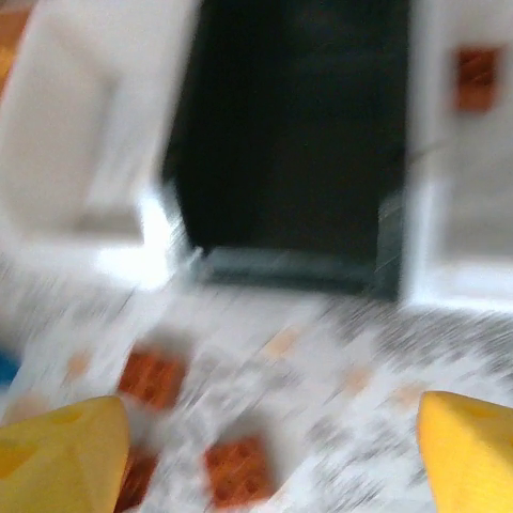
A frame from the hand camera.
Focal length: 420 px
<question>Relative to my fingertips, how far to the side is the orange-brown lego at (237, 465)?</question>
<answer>left by 1.6 centimetres</answer>
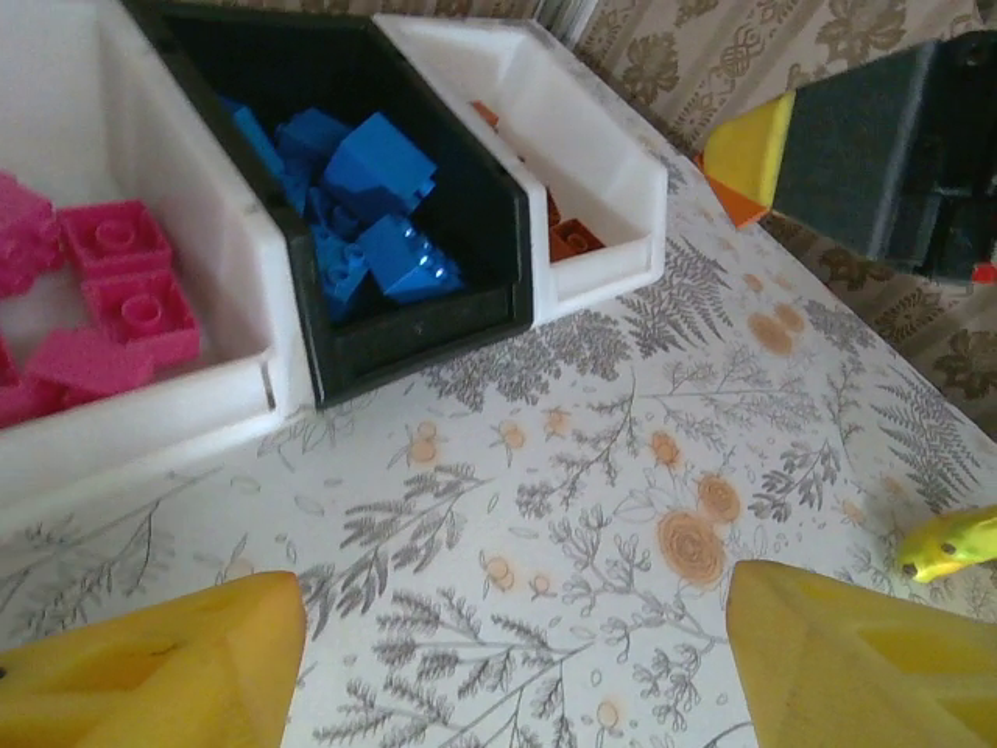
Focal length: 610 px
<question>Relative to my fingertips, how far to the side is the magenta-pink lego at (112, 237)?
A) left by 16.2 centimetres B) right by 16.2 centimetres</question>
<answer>A</answer>
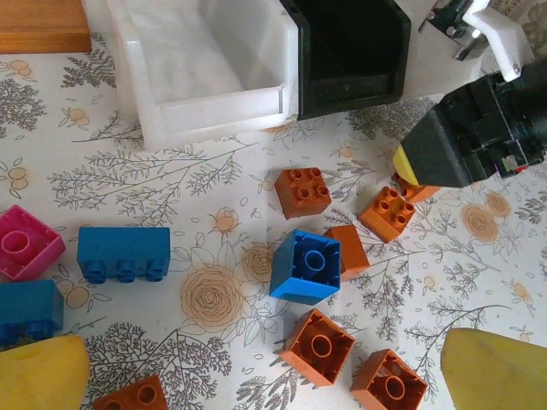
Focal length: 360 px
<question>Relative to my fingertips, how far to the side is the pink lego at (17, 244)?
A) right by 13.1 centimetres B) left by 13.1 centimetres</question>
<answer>B</answer>
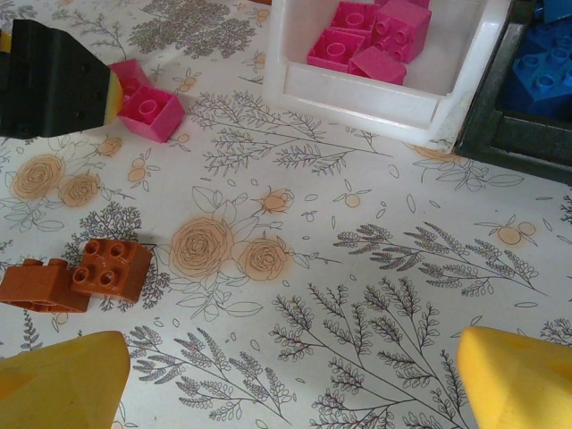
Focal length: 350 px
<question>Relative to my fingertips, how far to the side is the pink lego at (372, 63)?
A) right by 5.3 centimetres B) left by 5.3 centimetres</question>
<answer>A</answer>
